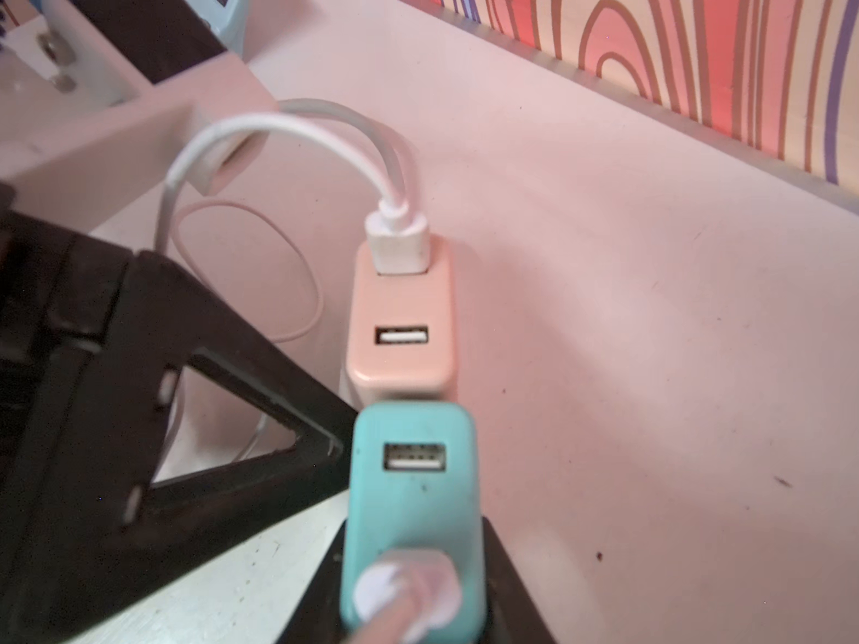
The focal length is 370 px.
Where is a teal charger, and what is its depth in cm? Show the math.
Position in the image: (412, 469)
Edges: (346, 522), (481, 525)
Size in pixels = sqrt((481 - 346)^2 + (525 - 522)^2) = 135 px
Actual size ≈ 2.6 cm
Distance from the camera = focal length * actual size / size in pixels = 370 * 2.6 / 135 = 7.1 cm
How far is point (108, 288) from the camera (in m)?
0.075
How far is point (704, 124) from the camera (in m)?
0.224
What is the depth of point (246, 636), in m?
0.124
